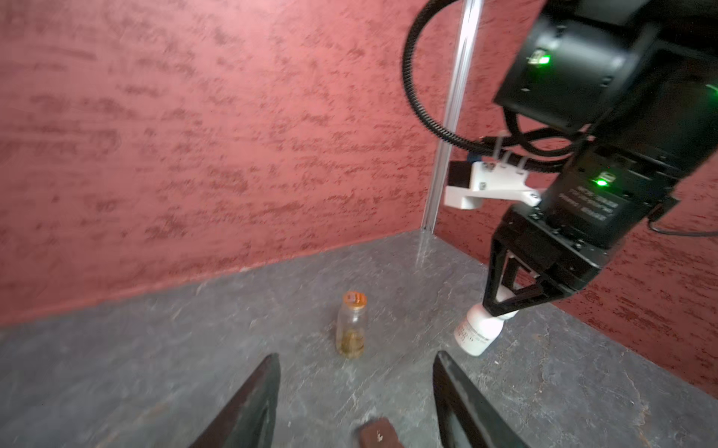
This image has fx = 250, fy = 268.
Would a rule saying the gripper must be to the left of the white bottle seen at 477,332, in the camera's view, be satisfied?
yes
If the orange-gold lid seen at 355,299 tows the white bottle seen at 477,332 behind it, which way is the pair heading in the image, left or right?
left
Suppose a sound pulse were emitted from the camera. Which would it hit sooner, the orange-gold lid seen at 355,299 or the white bottle seen at 477,332?
the white bottle
